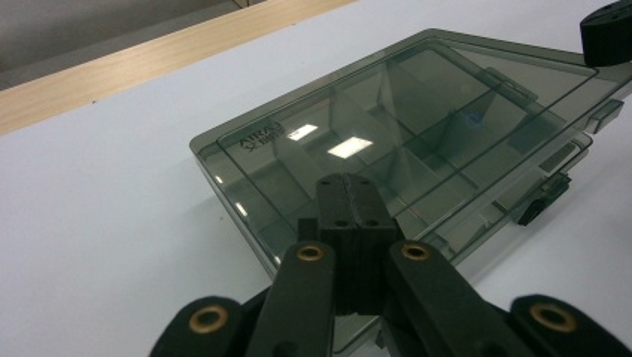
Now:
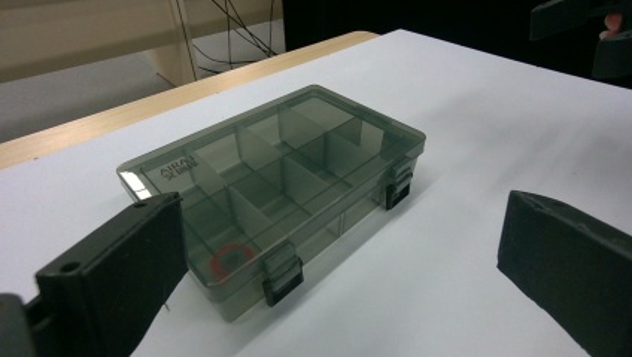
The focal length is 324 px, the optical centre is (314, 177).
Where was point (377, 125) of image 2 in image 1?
[518, 103]
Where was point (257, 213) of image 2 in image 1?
hidden
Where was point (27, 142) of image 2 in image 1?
[82, 73]
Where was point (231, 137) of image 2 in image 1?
[325, 103]
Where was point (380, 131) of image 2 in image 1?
[521, 111]
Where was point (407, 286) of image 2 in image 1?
hidden
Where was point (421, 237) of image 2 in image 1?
[562, 267]
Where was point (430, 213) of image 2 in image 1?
[573, 232]
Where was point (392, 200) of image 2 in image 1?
[534, 214]
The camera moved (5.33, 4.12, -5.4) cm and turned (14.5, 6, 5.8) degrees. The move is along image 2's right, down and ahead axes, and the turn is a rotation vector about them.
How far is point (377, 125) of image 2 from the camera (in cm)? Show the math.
Same point in image 1: (518, 103)
Lens distortion: small
Without the rotation = (518, 103) rotated by (-14.5, -6, -5.8) degrees = (464, 171)
Parallax in x = 464 - 377 = 87 px
Pixels from centre = 464 - 314 = 150 px
Depth = (focal length · move right - pixels from centre · move ahead) / parallax = (324 · 5.33 - 150 · (-5.4)) / 87 = (1726.92 - (-810)) / 87 = 2536.92 / 87 = 29.2 cm
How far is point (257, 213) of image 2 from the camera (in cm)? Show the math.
Same point in image 1: hidden, so can't triangulate
Estimated depth ≈ 20.4 cm
